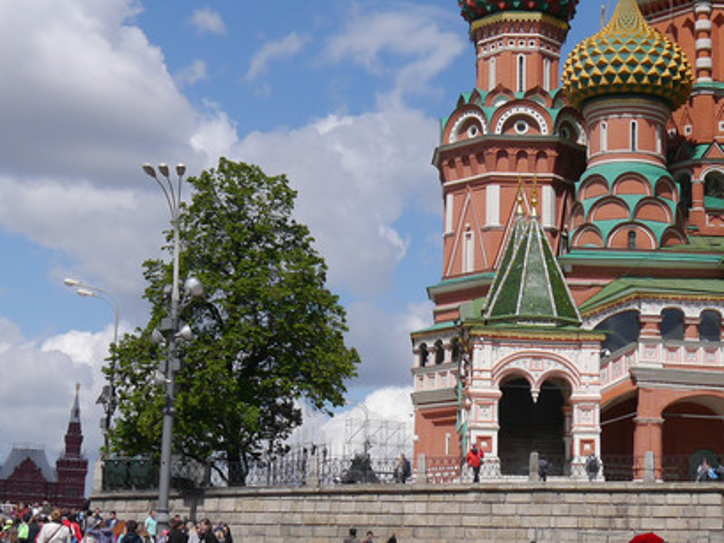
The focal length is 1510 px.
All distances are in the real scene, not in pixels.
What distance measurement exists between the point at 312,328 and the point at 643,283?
9.17 metres

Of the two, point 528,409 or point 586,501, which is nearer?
point 586,501

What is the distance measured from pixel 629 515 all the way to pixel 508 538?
2.63m

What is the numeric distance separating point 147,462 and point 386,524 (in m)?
10.7

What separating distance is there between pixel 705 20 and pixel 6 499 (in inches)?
1660

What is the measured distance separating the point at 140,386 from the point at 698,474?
15.5 meters

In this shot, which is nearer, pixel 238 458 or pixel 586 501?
pixel 586 501

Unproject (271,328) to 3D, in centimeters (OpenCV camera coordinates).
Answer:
(-242, 150, 4093)

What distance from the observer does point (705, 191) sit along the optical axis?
158ft

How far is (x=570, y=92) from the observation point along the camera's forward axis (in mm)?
47653

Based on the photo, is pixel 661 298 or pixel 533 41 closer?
pixel 661 298

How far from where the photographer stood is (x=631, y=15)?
4763 centimetres

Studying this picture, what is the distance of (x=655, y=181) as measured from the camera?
4598 cm

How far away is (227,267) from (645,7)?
20.6m

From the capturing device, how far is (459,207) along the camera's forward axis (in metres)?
50.9

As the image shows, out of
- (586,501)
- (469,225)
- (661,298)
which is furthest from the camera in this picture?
(469,225)

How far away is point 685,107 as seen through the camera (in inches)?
1970

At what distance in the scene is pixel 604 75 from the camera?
46382 millimetres

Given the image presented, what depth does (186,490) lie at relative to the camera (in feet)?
131

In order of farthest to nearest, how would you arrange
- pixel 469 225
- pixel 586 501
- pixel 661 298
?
pixel 469 225
pixel 661 298
pixel 586 501

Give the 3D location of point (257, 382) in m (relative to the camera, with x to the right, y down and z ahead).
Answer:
(-2.78, 2.96, 40.81)

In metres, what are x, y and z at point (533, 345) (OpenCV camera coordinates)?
(4.29, 1.83, 37.75)

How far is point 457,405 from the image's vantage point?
1690 inches
